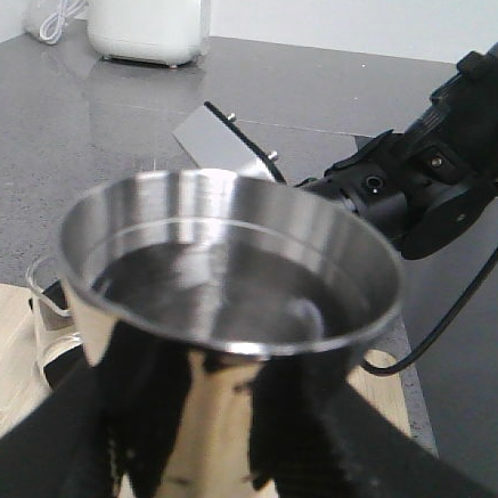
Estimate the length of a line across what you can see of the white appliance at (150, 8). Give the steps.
Physical span ~ 20.9 cm
Edges: (88, 8), (210, 8)
Span in pixels = 210 - 88 = 122 px
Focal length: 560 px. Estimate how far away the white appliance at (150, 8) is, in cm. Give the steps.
Distance from the camera = focal length * physical span / span in pixels = 560 * 20.9 / 122 = 95.9 cm
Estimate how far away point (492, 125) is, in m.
0.30
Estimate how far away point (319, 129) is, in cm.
77.8
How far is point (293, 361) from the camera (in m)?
0.07
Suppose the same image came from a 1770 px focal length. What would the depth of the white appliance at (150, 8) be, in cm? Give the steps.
Distance from the camera = focal length * physical span / span in pixels = 1770 * 20.9 / 122 = 303.2 cm
